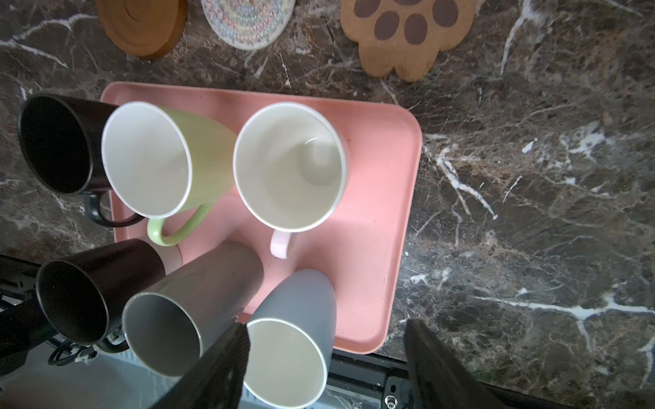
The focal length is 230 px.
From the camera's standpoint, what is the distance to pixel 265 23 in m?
0.231

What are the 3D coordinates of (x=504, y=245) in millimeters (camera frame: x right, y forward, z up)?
(184, 237, -41)

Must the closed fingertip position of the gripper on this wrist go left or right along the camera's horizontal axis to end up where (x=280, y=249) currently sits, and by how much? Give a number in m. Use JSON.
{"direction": "left", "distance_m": 0.037}

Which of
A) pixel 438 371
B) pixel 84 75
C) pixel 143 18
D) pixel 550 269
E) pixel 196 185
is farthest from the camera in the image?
pixel 84 75

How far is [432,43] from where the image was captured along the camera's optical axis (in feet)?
0.683

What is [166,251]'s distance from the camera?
0.298 meters

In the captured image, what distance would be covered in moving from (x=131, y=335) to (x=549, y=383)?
434mm

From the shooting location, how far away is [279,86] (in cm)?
24.9

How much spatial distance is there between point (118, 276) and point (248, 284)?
13.1cm

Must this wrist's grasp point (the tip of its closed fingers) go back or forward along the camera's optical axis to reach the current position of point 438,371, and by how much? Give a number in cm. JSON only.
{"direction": "back", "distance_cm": 2.7}

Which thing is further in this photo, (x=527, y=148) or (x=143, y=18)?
(x=143, y=18)

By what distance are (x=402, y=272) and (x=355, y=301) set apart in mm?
64

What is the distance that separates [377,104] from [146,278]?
1.020ft

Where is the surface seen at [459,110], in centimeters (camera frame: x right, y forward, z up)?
(12.8, 22.1, 8.3)

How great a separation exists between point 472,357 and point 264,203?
290 mm

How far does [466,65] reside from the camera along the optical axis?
0.697 ft

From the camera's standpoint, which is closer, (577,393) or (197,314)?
(197,314)

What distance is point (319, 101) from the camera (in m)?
0.231

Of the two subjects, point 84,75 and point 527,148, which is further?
point 84,75

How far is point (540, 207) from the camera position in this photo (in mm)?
224

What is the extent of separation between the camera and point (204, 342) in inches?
7.46

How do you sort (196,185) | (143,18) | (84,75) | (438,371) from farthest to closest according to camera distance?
(84,75), (143,18), (196,185), (438,371)

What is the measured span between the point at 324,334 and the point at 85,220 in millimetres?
397

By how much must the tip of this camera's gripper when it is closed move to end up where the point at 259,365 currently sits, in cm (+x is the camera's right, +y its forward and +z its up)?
(-6.2, 11.7, -9.0)

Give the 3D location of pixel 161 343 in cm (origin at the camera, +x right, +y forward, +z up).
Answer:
(-15.9, 22.1, -12.7)

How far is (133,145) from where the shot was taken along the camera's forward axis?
0.192 m

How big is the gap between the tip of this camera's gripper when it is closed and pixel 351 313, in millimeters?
205
